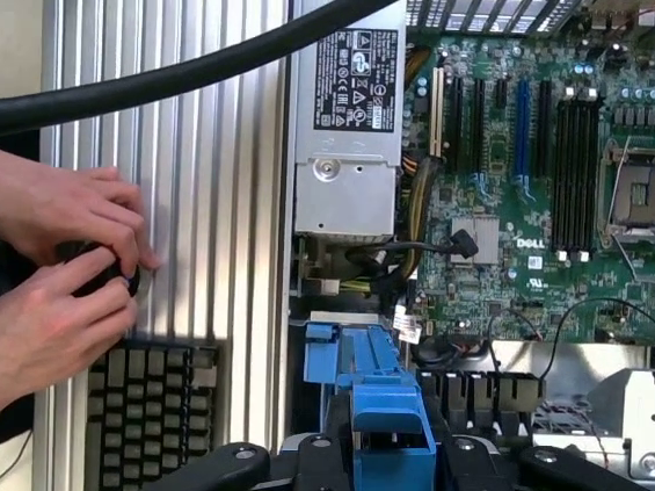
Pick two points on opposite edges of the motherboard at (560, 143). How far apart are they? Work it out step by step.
Real span ≈ 26.6 cm
Endpoints: (560, 42), (560, 320)
Apparent span = 320 − 42 = 278 px
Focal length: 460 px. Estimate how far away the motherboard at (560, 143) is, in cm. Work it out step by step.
Depth = focal length × real span / apparent span = 460 × 26.6 / 278 = 44.0 cm
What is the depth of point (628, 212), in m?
0.429
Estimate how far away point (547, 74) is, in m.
0.430
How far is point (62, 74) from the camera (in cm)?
45.6
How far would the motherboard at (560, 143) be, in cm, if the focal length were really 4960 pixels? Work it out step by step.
Depth = focal length × real span / apparent span = 4960 × 26.6 / 278 = 474.6 cm
